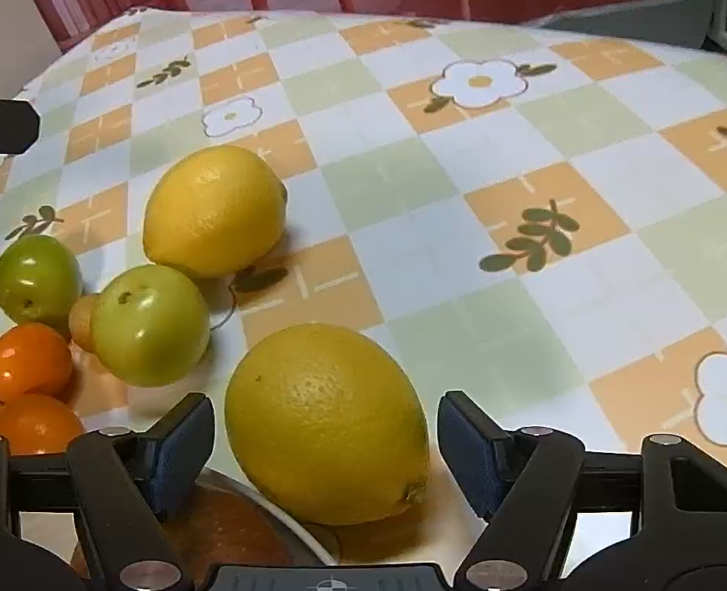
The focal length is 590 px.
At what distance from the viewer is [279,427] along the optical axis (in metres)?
0.148

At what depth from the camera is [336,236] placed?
0.263 meters

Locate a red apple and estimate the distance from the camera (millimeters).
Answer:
(225, 526), 125 millimeters

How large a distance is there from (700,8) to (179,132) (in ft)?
3.589

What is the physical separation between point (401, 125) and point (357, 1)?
0.627m

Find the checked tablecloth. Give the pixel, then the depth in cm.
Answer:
(589,203), 24.2 cm

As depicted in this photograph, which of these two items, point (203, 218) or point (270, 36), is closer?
point (203, 218)

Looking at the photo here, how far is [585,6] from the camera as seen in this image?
2.953ft

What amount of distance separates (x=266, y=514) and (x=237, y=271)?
13.7cm

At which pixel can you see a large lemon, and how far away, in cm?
[326,423], 14.6 cm

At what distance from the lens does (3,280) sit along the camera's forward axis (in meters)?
0.239

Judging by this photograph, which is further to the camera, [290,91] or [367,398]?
[290,91]

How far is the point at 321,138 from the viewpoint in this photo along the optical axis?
12.44 inches

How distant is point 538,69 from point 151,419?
0.919 ft

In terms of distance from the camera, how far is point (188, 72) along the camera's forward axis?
41.8 cm

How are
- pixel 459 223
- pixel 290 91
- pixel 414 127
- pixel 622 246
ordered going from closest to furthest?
pixel 622 246 < pixel 459 223 < pixel 414 127 < pixel 290 91

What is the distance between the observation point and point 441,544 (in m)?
0.167

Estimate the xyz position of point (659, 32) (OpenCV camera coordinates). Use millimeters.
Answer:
(585, -498, 959)

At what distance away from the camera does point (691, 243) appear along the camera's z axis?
0.705 ft

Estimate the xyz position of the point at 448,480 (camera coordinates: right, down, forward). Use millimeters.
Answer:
(27, 59, 180)
